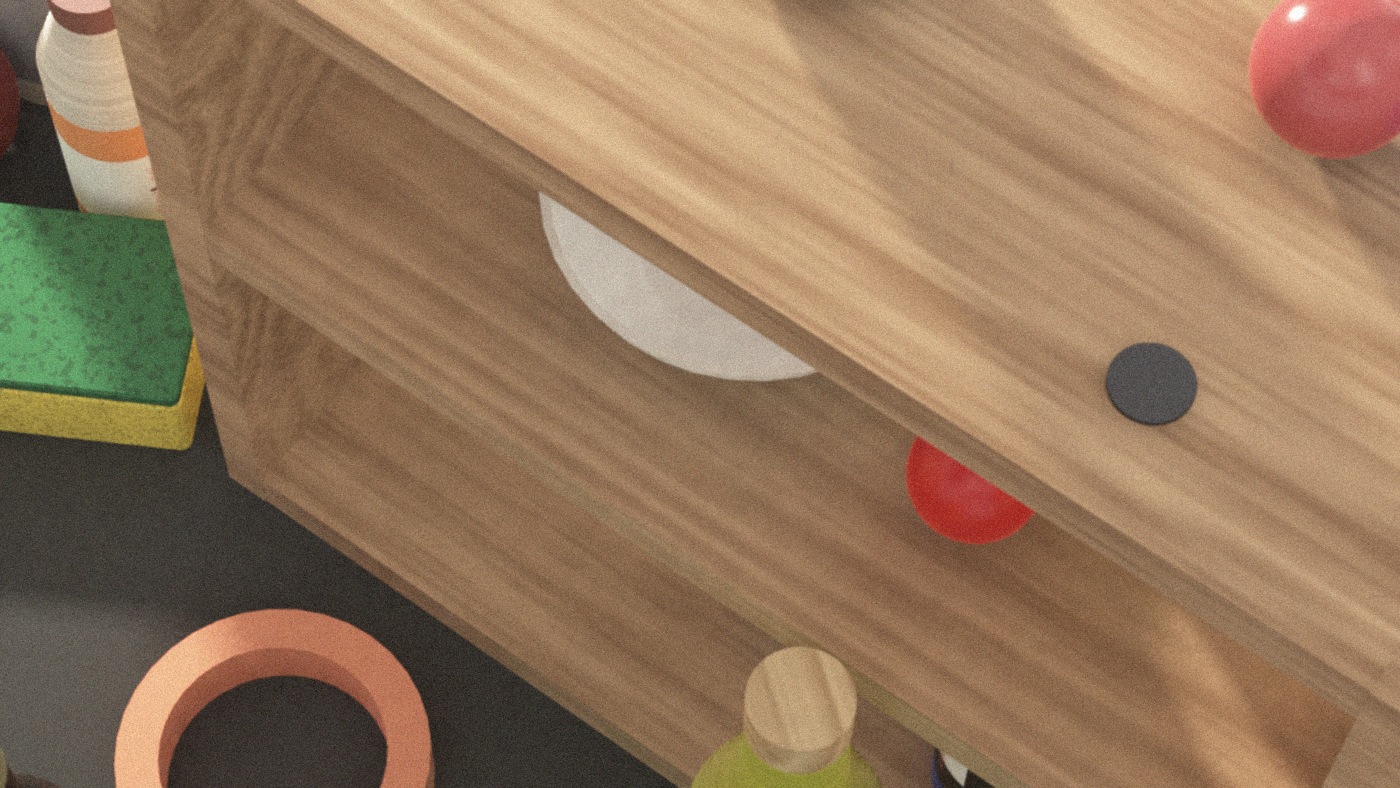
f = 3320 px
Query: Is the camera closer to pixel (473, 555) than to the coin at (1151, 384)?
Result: No
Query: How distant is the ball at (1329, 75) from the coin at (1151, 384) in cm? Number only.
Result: 8.4
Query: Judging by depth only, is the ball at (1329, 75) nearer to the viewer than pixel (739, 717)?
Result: Yes
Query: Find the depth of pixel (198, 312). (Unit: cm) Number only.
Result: 106.1
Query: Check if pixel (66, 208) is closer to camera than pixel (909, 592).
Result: No
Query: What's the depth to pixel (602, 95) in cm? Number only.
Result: 82.3
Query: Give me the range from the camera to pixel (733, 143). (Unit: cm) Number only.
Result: 81.8
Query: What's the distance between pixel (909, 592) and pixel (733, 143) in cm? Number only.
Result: 18.5
